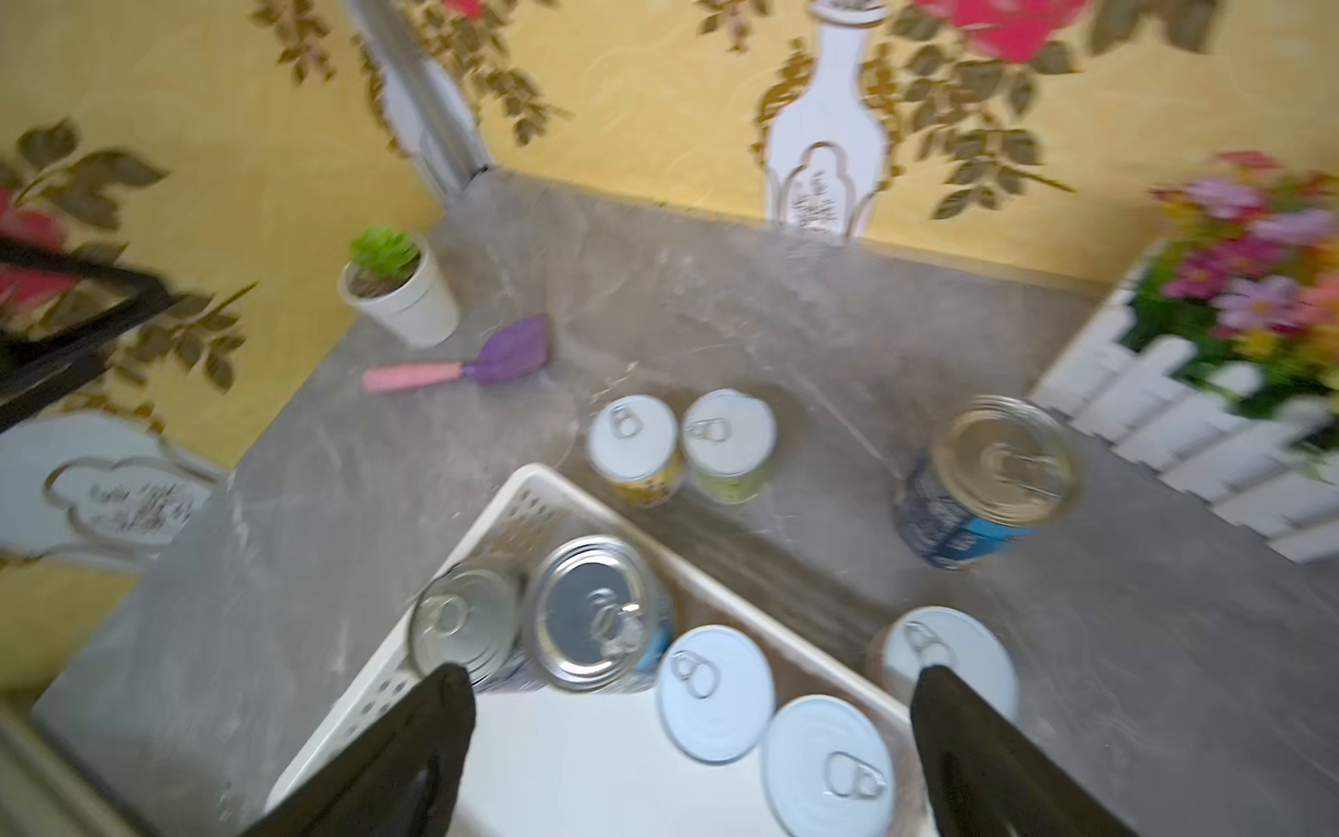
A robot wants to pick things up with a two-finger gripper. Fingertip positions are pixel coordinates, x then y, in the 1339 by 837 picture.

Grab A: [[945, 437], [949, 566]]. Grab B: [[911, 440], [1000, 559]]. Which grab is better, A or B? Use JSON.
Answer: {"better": "B", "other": "finger_hits_object"}

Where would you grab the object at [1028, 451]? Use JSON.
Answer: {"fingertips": [[905, 465], [1037, 549]]}

